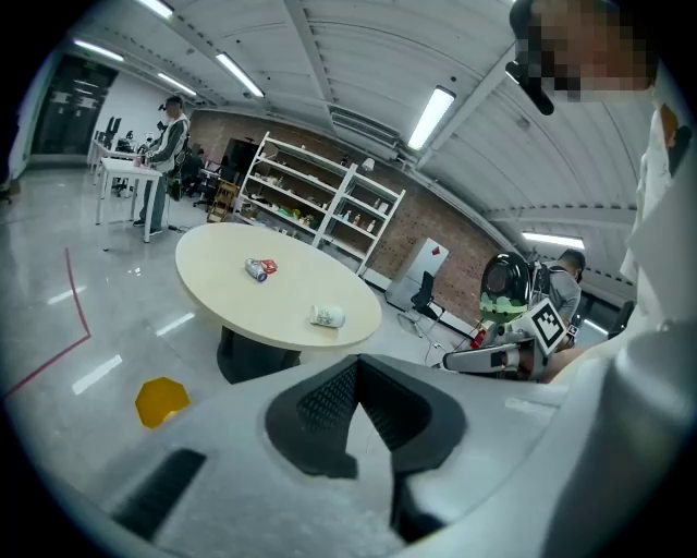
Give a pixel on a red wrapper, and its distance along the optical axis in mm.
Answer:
[270, 266], 598 mm

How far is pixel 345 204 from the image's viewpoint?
329.1cm

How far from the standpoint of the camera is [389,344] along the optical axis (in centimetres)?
209.1

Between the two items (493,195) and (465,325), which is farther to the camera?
(465,325)

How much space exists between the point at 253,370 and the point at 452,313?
438.1cm

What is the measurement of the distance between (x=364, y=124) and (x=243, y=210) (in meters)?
2.811

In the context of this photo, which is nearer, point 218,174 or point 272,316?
point 272,316

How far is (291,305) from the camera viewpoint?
0.490 meters

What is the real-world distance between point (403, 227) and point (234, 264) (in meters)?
3.393

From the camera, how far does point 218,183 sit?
2.836 meters

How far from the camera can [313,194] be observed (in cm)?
328.6

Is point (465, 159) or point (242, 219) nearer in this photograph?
point (465, 159)

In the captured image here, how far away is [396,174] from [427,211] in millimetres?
1029

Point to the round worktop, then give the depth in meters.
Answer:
(219, 287), 0.380 meters

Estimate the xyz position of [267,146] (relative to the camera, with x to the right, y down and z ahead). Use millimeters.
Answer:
(-2059, -3094, 3061)

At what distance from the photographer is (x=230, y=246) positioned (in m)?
0.595

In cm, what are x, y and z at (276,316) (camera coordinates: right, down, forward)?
(-21.0, 11.0, 41.4)

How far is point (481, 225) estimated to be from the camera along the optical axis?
2937 millimetres

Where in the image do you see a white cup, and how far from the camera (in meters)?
(328, 317), 0.461 meters

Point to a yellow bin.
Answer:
(162, 400)

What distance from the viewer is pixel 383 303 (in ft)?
10.709
